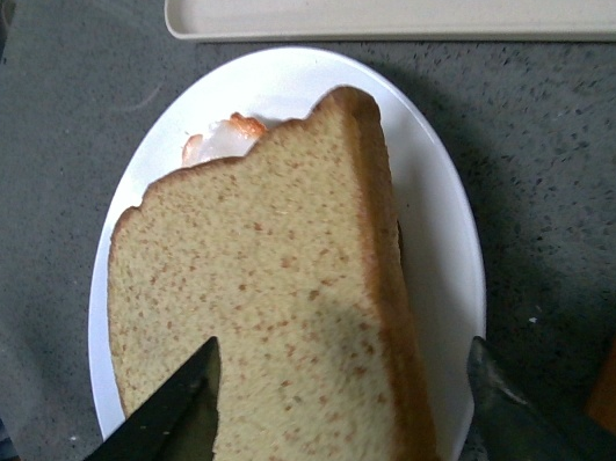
Operator: Is the point at (176, 108) nearer than 10 cm to the camera or not? Return a boolean.
Robot: false
Operator: Is the point at (408, 316) nearer than 20 cm to the camera or not? Return a boolean.
Robot: true
Operator: Is the point at (179, 408) nearer than 4 cm to the camera or not? Return a boolean.
Robot: false
Operator: Is the point at (292, 326) nearer than 9 cm to the camera or not? Return a boolean.
Robot: false
